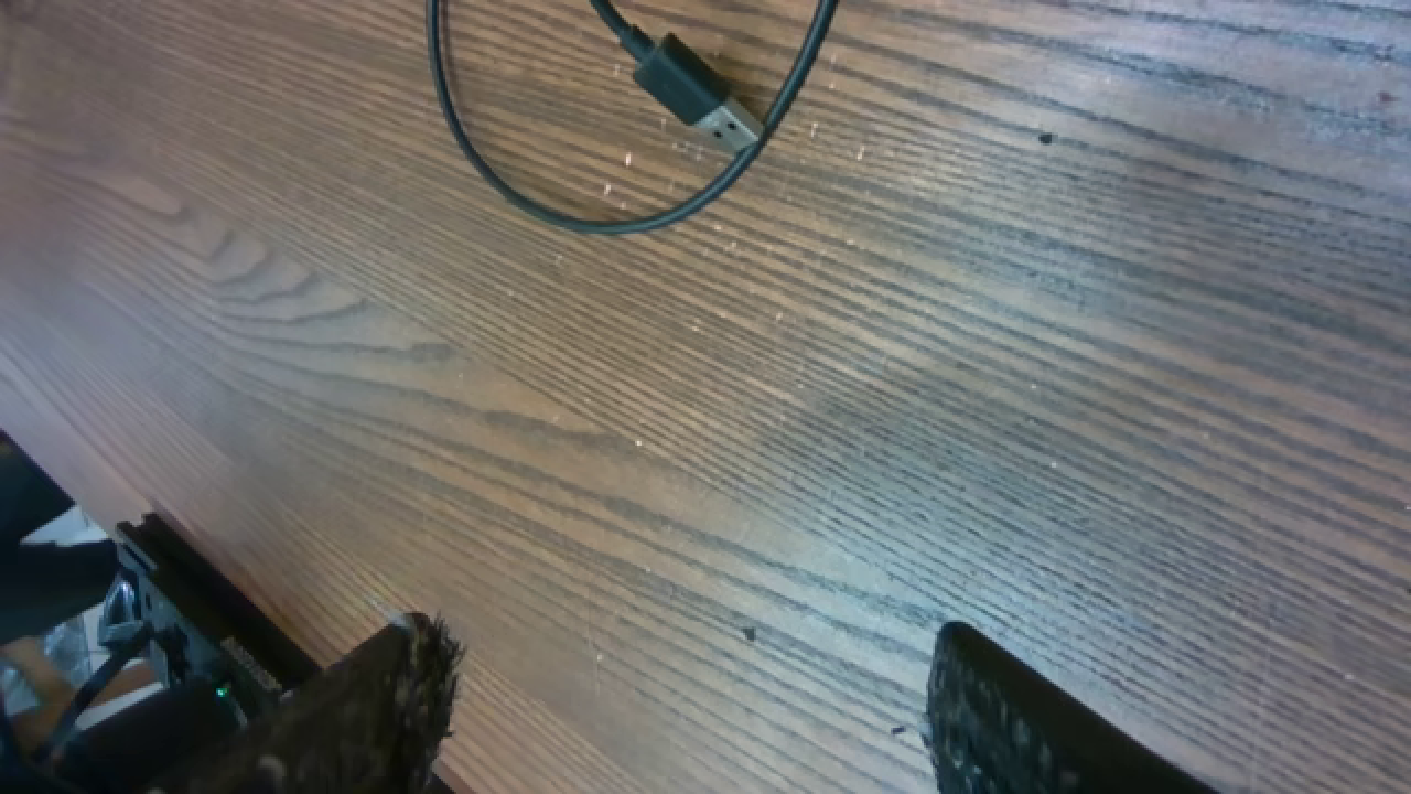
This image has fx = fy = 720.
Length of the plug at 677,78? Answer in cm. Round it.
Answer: 3
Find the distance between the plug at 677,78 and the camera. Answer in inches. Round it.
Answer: 6
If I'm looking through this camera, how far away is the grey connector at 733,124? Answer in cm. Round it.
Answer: 17
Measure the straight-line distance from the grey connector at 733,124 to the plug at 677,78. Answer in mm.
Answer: 17
